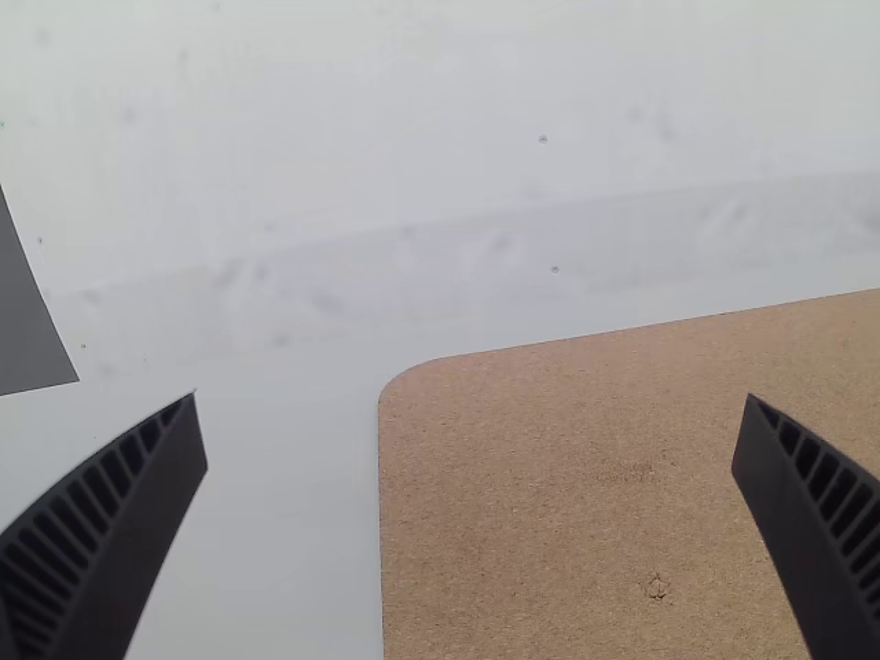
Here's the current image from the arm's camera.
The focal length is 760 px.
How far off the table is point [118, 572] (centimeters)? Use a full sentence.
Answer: Point [118, 572] is 20.8 centimetres above the table.
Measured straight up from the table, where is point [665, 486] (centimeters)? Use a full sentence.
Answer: Measured up from the table, point [665, 486] is at 0.0 centimetres.
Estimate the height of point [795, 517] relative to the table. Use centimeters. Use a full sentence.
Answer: Point [795, 517] is 19.2 centimetres above the table.
